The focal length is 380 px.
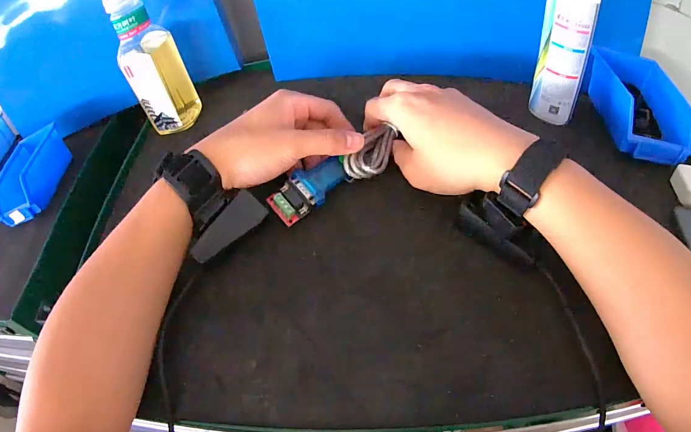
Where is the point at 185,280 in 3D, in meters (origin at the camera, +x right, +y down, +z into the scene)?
(-0.127, 0.048, 0.276)

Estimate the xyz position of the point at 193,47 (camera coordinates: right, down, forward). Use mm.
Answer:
(-206, -242, 457)

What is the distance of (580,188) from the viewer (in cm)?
20.5

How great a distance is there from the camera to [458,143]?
26.3 centimetres

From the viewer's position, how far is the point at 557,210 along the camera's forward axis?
21.7cm

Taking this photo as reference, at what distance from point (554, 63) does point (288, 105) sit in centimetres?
26.6

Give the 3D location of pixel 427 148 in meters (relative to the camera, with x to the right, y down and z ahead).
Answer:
(0.061, -0.052, 0.275)

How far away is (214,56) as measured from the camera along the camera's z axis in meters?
0.454

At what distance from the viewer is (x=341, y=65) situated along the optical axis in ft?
1.460

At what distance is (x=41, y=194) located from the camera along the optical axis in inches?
15.89

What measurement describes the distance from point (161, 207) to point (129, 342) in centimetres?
10.1

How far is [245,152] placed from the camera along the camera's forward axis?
0.949 ft

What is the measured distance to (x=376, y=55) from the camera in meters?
0.435

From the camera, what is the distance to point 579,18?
27.0 cm
